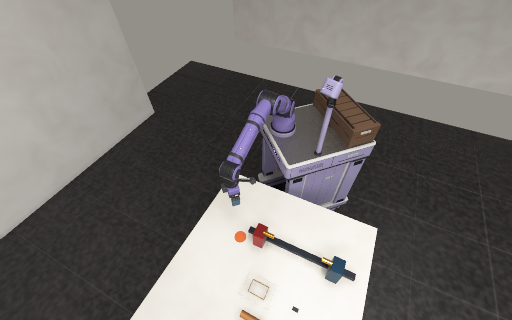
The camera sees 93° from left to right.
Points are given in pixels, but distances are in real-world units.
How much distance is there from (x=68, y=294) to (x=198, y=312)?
4.886 ft

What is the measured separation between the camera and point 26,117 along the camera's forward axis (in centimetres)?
212.9

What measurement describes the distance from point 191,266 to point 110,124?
7.677ft

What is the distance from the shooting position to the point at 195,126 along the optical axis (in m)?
3.276

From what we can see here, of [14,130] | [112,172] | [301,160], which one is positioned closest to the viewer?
[301,160]

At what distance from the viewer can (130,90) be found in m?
3.000

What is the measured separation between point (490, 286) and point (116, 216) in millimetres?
3346

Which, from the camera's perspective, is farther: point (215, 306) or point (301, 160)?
point (301, 160)

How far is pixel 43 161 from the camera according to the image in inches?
93.29

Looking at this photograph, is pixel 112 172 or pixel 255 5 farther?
pixel 255 5

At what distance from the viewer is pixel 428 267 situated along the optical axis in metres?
2.055

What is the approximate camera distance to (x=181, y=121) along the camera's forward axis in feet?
10.985

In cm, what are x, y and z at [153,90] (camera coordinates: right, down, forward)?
(-163.7, -111.0, 385.8)

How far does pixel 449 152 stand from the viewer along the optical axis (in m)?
2.919

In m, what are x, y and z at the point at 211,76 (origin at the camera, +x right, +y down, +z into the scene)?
(-0.759, -1.425, 4.120)

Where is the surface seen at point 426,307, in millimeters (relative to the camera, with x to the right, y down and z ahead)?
(1315, 1138, 1863)

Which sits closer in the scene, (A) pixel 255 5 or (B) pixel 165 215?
(B) pixel 165 215

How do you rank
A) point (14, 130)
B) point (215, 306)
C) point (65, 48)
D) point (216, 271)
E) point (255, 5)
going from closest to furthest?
1. point (215, 306)
2. point (216, 271)
3. point (14, 130)
4. point (65, 48)
5. point (255, 5)

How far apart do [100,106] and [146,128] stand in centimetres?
63.3

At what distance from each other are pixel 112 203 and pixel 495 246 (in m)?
3.662

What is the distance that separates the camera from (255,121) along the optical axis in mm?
1085

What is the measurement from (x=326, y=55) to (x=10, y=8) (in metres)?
4.203

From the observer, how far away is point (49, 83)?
2.201 metres
